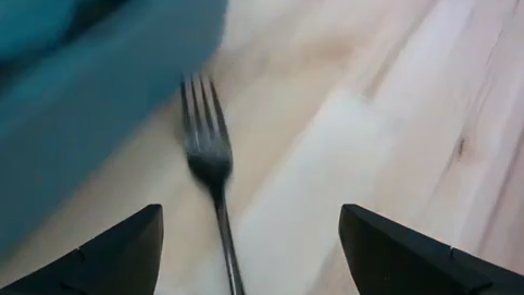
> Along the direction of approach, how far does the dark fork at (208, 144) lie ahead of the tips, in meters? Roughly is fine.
Moving straight along its axis, the tool tip reaches the level of the dark fork at (208, 144) after 0.08 meters.
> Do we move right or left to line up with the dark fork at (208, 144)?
To reach the dark fork at (208, 144), the hand has to go left.
